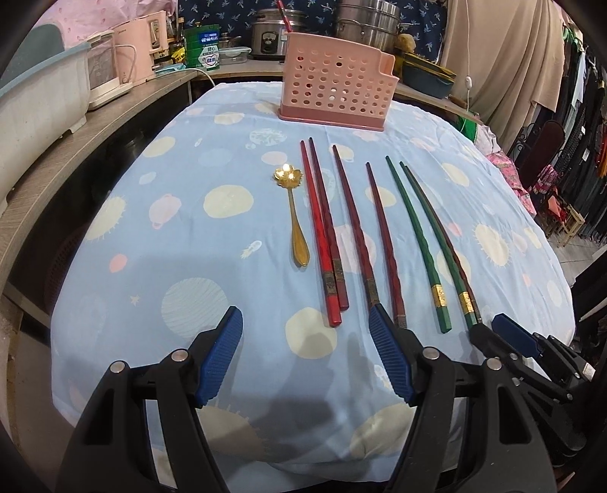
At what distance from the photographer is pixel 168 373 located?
0.06m

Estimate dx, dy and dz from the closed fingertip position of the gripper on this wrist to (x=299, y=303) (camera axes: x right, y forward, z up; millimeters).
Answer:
(-3, 23, -4)

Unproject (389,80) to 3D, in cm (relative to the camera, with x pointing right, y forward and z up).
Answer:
(13.7, 28.7, 26.5)

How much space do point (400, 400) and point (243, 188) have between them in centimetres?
22.1

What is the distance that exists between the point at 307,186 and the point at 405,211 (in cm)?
10.6

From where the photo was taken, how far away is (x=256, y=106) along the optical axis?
0.36m

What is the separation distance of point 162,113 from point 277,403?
30.17 inches

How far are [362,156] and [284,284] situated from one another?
0.21 metres

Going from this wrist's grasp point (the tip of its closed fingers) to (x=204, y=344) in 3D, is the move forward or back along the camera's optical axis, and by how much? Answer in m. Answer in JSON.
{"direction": "back", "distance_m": 0.049}

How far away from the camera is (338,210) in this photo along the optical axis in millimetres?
213

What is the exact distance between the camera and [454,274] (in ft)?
0.59

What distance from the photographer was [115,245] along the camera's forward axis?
0.526ft

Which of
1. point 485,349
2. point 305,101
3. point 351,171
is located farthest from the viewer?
point 305,101

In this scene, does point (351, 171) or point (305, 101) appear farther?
point (305, 101)

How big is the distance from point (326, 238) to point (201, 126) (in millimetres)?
270

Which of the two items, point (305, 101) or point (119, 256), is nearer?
point (119, 256)

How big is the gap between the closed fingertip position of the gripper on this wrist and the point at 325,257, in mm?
55

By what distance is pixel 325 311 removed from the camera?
152 mm

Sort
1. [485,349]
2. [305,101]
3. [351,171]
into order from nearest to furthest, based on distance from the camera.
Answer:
[485,349], [351,171], [305,101]

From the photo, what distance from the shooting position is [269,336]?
0.14 metres

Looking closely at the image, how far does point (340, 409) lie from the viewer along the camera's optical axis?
0.11 metres

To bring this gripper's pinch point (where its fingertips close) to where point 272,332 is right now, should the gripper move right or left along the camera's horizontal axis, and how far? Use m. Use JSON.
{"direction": "left", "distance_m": 0.020}

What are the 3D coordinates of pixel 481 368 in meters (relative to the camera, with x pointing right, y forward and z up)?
(0.069, 0.062, -0.048)

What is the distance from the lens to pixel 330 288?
0.523 feet

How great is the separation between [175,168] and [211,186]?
2.52 inches

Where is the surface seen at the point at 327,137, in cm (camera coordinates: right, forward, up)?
(3.2, 30.3, 15.2)
